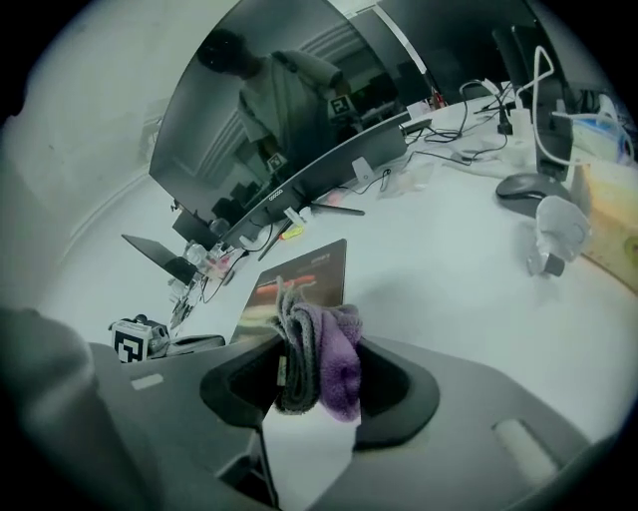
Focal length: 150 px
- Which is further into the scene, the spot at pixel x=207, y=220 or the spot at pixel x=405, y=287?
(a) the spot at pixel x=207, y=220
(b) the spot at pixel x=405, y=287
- (a) the spot at pixel x=207, y=220
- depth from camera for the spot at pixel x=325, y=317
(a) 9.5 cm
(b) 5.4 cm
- (a) 9.5 cm
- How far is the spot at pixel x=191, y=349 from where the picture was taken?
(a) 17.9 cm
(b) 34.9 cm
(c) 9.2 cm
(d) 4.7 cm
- (a) 17.9 cm
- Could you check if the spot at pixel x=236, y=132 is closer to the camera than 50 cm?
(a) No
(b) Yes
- (b) Yes
